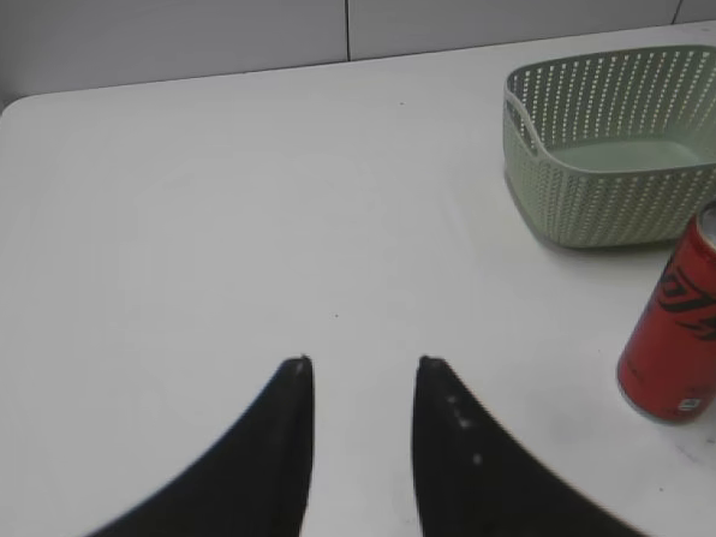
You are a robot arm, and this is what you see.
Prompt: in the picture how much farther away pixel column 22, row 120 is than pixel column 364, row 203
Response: Around 10.3 cm

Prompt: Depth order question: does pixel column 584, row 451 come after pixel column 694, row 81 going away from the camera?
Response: No

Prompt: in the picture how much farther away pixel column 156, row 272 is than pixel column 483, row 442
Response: Around 36.1 cm

